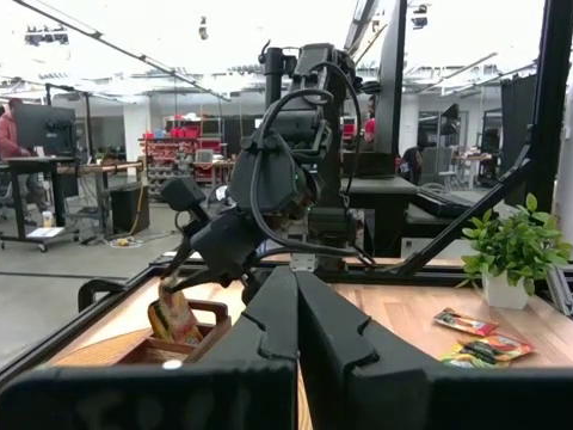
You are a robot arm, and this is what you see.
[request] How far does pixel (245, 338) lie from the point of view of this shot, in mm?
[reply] 66 millimetres
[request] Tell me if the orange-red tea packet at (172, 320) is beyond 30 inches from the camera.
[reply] no
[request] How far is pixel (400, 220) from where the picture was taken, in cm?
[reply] 105.5 centimetres
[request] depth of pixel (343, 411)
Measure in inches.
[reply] 2.5 inches
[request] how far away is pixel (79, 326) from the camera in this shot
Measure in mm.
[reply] 529 millimetres
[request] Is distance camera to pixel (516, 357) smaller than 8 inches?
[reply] no
